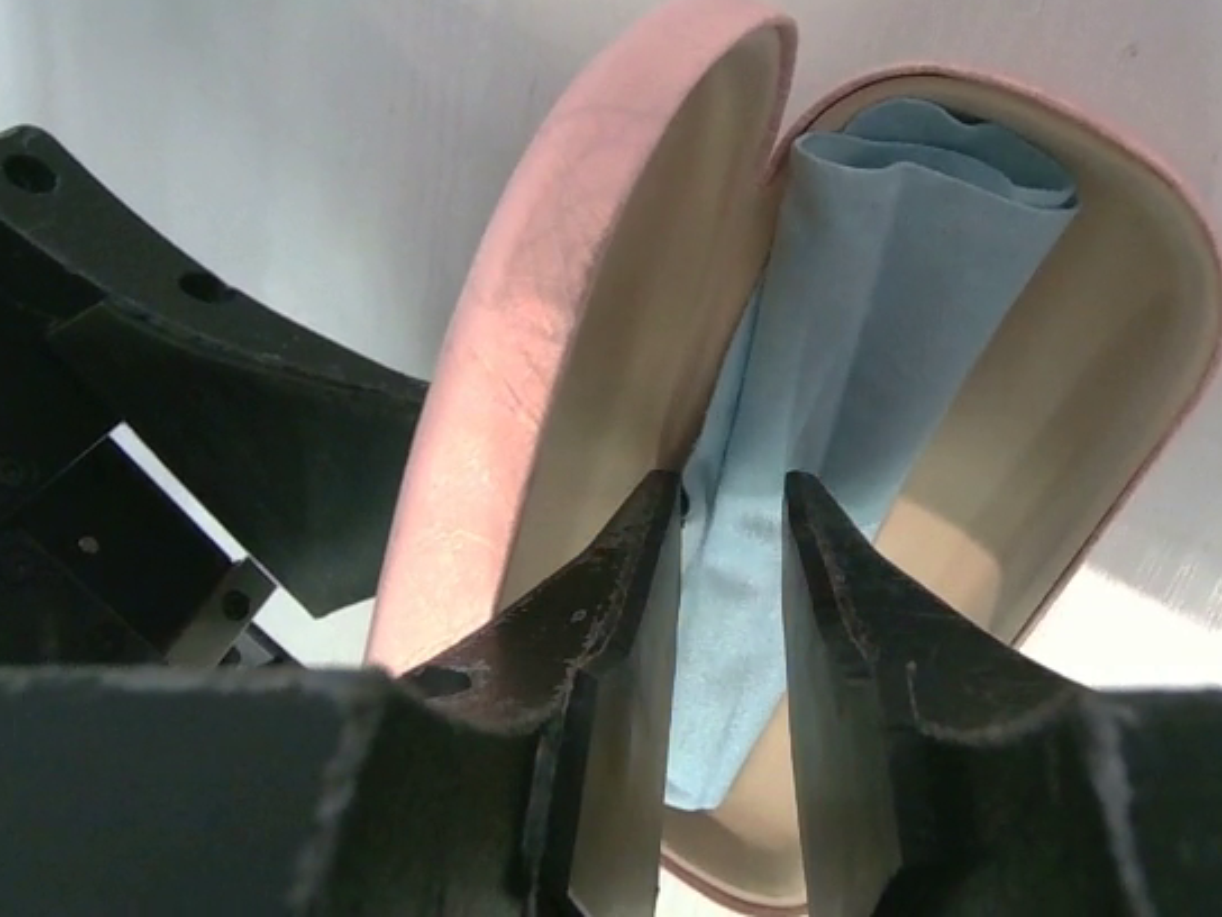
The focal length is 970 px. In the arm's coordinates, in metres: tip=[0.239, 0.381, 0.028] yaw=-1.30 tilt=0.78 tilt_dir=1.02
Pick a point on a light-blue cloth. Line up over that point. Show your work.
Light-blue cloth: pixel (926, 210)
Spot straight below the gripper: (728, 489)
Gap right in the image ~ 0.028 m
Gap up in the image ~ 0.046 m
Image right, in the arm's axes = (cos(yaw), sin(yaw)) = (cos(-1.30), sin(-1.30)) = (0.267, -0.964)
Image up, in the arm's axes = (-sin(yaw), cos(yaw)) = (0.964, 0.267)
Move = gap right * image right + gap up * image up = 0.028 * (0.267, -0.964) + 0.046 * (0.964, 0.267) = (0.052, -0.015) m
Goal = tip + move = (0.239, 0.381) + (0.052, -0.015) = (0.291, 0.366) m
Length of the move = sqrt(0.052**2 + (-0.015)**2) = 0.054 m
Lined up to begin with (within 0.02 m)? 0.054 >= 0.02, so no
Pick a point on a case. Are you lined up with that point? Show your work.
Case: pixel (630, 230)
Spot straight below the gripper: (728, 489)
Gap right in the image ~ 0.011 m, ignoring height (the point only appears left of the landing spot because of the viewpoint)
Gap up in the image ~ 0.048 m
Image right, in the arm's axes = (cos(yaw), sin(yaw)) = (cos(-1.30), sin(-1.30)) = (0.267, -0.964)
Image up, in the arm's axes = (-sin(yaw), cos(yaw)) = (0.964, 0.267)
Move = gap right * image right + gap up * image up = 0.011 * (0.267, -0.964) + 0.048 * (0.964, 0.267) = (0.049, 0.002) m
Goal = tip + move = (0.239, 0.381) + (0.049, 0.002) = (0.288, 0.383) m
Length of the move = sqrt(0.049**2 + 0.002**2) = 0.049 m
Lined up (within 0.02 m)? 0.049 >= 0.02, so no
